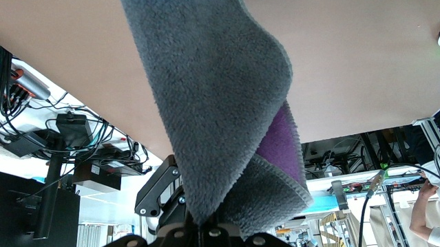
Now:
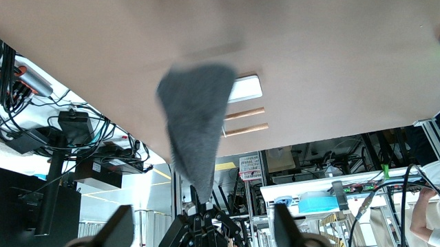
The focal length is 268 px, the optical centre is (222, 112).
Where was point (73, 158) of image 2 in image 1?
[71, 161]
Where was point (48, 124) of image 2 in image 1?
[46, 127]
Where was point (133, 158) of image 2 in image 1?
[132, 160]
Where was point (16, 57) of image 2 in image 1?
[13, 60]
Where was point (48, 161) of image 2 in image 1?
[46, 164]
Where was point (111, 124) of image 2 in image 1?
[109, 127]
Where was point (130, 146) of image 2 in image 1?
[129, 148]
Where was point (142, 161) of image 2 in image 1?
[141, 163]
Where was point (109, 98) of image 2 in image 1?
[107, 100]
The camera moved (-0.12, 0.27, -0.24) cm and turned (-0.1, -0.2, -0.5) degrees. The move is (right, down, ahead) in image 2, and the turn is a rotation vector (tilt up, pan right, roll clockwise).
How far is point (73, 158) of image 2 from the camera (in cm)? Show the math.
Same point in image 1: (71, 161)
Lens distortion: small
Corrected for the turn = (71, 161) rotated by (0.1, 0.2, 0.5) degrees = (72, 159)
Disparity in x = 72 − 73 = -1 px, too small to triangulate
Estimated depth ≈ 103.9 cm
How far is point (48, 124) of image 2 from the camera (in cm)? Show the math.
Same point in image 1: (46, 127)
Lens distortion: small
Corrected for the turn = (46, 127) rotated by (0.1, 0.2, 0.5) degrees = (47, 125)
Disparity in x = 47 − 48 = -1 px, too small to triangulate
Estimated depth ≈ 84.7 cm
